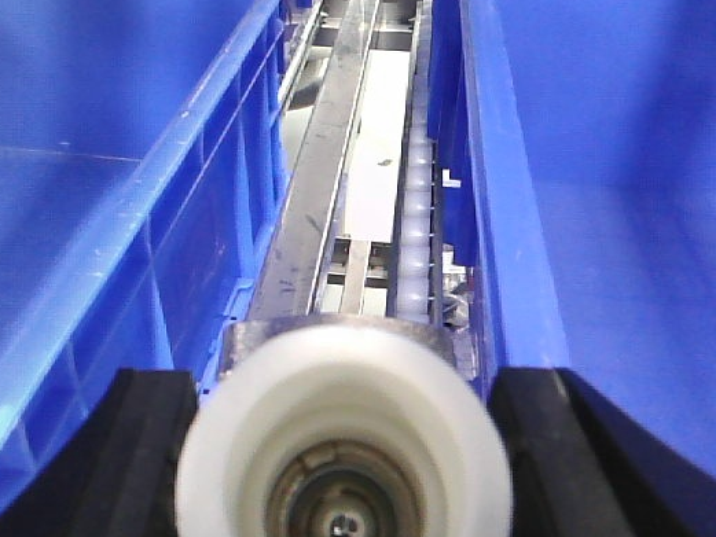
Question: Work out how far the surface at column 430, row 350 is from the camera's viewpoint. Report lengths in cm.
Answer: About 9.7 cm.

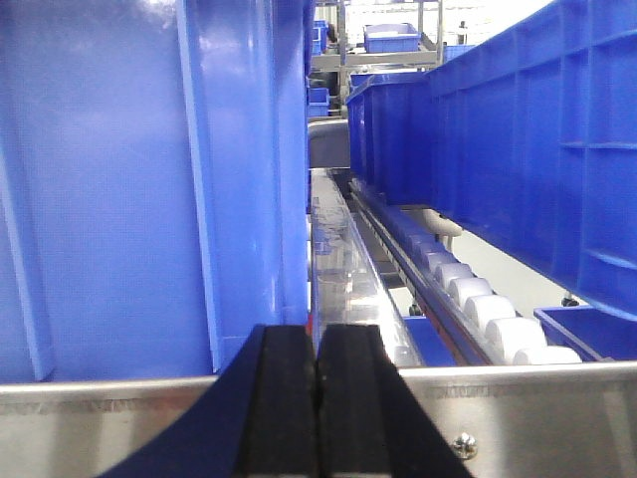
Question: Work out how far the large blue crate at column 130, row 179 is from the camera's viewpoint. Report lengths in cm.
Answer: About 19.1 cm.

